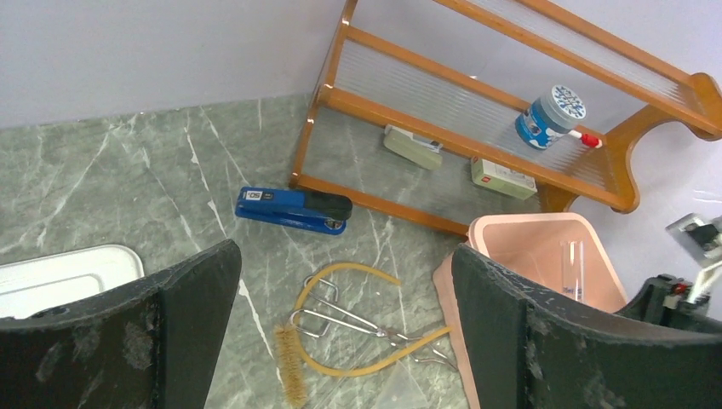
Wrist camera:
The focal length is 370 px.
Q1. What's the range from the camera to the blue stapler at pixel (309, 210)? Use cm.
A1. around 47.8 cm

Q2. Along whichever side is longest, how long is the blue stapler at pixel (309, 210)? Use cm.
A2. around 14.4 cm

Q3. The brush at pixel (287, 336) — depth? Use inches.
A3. around 16.6 in

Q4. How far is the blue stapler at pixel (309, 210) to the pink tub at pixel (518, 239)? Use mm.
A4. around 289 mm

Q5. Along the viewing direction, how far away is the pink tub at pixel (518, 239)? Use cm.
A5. around 50.8 cm

